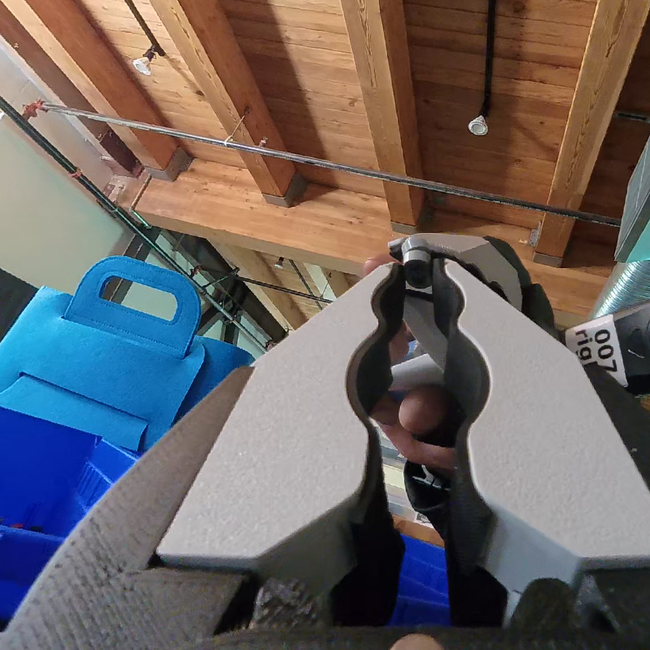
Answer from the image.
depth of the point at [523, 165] 346.1 centimetres
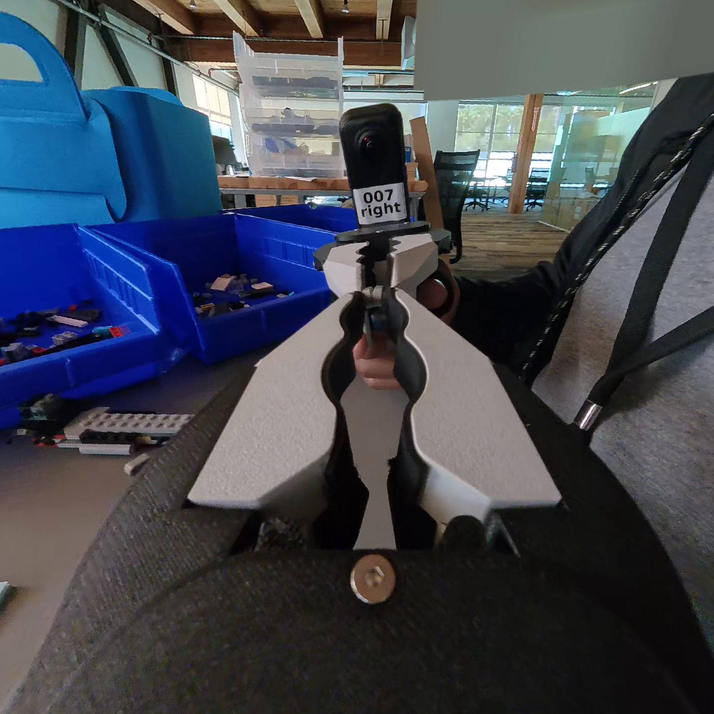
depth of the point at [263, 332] 37.2 centimetres
